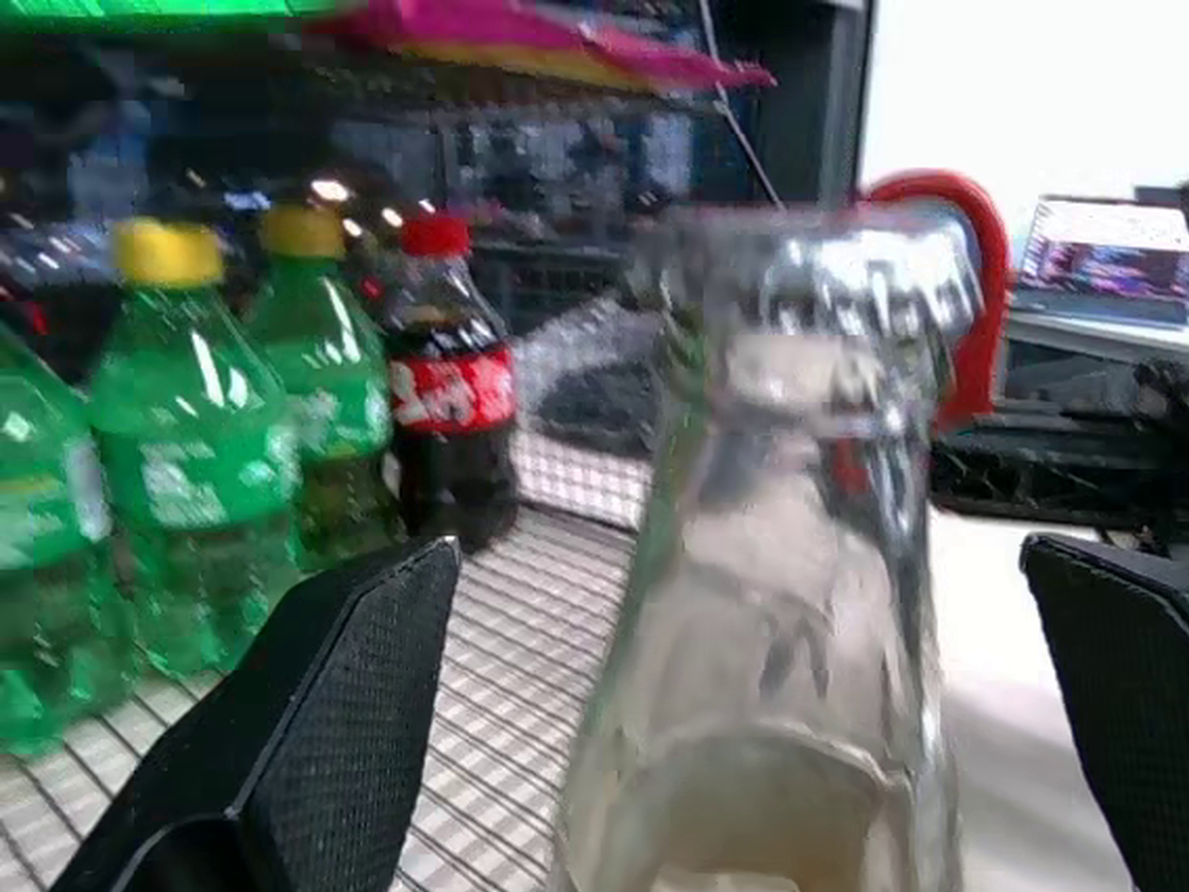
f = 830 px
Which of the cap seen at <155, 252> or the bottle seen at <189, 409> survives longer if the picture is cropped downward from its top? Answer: the bottle
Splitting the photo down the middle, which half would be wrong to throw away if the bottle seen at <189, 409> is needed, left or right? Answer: left
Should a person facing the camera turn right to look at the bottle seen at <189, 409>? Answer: yes
